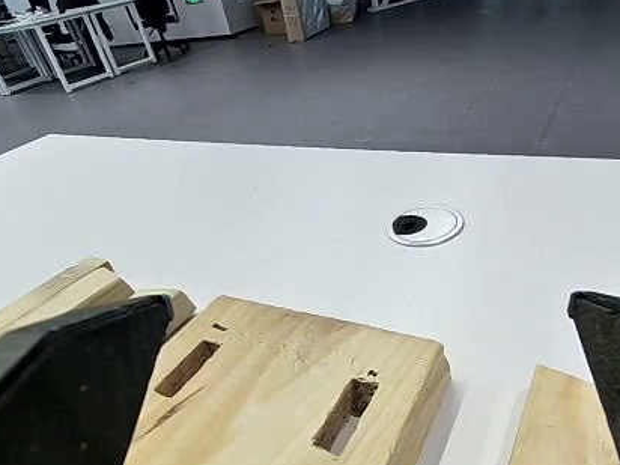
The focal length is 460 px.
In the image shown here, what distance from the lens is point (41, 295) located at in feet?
1.157

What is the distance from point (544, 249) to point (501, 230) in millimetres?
36

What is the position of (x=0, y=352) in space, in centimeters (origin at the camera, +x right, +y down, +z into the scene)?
(-4.2, 1.7, 6.6)

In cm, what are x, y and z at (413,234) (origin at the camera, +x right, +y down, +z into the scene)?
(7.8, 0.1, 34.0)

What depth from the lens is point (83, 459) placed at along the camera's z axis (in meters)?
0.070

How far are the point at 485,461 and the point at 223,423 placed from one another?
0.112 m

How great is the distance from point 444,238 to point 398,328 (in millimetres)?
97

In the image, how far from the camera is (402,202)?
38.5 centimetres

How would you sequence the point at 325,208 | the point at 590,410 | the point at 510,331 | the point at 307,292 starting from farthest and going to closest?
1. the point at 325,208
2. the point at 307,292
3. the point at 510,331
4. the point at 590,410

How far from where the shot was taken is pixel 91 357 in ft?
0.243

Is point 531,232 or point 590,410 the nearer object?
point 590,410

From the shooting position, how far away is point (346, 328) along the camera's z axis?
0.228 m

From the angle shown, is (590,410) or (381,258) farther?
(381,258)

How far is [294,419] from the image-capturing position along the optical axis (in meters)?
0.187

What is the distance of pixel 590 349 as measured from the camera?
0.083 meters

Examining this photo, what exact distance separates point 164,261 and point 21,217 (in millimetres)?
247

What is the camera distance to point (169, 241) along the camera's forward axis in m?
0.418

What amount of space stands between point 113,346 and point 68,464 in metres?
0.019

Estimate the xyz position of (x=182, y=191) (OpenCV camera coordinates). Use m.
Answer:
(-0.133, -0.041, 0.508)

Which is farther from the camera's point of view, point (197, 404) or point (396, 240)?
point (396, 240)

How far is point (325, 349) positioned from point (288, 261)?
0.136 meters

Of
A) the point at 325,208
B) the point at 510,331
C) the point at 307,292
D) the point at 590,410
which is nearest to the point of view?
the point at 590,410

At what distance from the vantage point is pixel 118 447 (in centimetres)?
7.7
